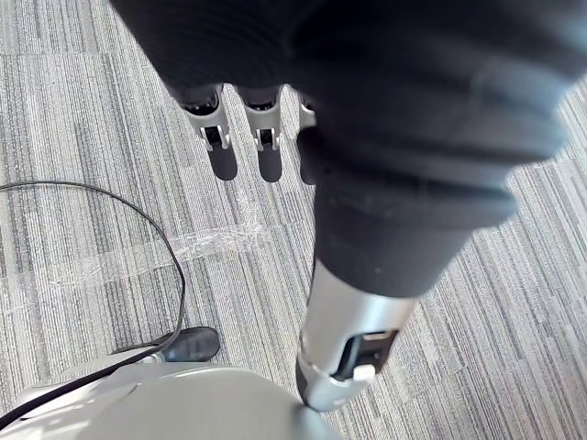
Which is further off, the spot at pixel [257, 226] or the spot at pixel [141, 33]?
the spot at pixel [257, 226]
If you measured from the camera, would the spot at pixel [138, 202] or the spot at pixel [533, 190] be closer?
the spot at pixel [138, 202]
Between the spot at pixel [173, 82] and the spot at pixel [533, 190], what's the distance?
132.6 centimeters
